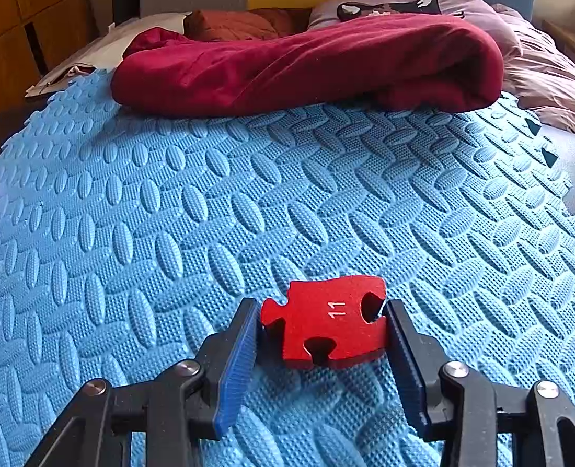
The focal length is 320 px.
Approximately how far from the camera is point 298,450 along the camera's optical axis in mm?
96

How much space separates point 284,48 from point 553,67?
1.349 feet

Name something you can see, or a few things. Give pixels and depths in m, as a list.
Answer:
- dark red cloth (302,67): 0.199 m
- blue foam mat (276,197): 0.171 m

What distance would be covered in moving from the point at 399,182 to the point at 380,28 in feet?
0.410

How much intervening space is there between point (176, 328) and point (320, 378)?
2.49 inches

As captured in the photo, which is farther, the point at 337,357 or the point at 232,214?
the point at 232,214

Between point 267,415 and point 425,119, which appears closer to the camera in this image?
point 267,415

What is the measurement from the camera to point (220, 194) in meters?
0.176

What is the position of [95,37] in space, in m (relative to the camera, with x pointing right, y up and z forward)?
(-0.906, 0.868, 1.067)

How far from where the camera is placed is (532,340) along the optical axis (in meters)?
0.109

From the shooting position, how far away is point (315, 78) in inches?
7.93

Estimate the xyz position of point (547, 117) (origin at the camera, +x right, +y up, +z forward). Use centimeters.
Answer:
(30.7, 13.9, 27.1)

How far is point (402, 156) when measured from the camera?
18.8 cm

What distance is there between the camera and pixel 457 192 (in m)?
0.168

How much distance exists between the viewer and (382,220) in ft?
0.517

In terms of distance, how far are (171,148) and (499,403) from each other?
22.5cm

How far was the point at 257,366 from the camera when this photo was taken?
118 millimetres

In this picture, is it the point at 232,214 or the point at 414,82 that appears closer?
the point at 232,214
